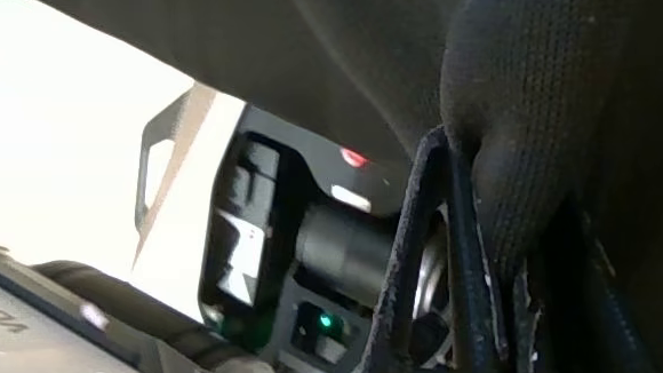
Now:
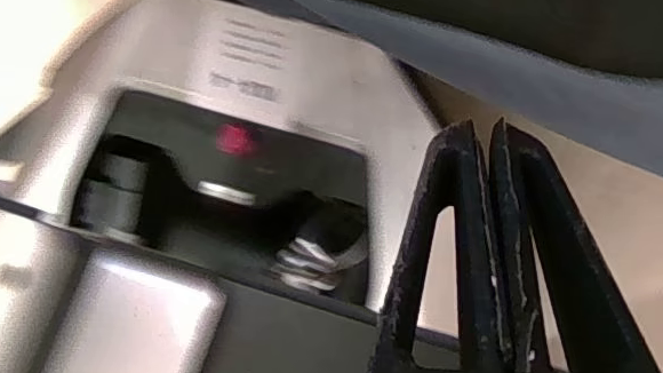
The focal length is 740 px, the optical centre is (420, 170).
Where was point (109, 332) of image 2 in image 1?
out of view
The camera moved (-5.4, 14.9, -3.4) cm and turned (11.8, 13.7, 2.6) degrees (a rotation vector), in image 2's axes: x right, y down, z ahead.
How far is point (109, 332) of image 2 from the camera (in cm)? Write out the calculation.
In image 1: out of view, so can't triangulate
Depth by eye ≈ 28.2 cm
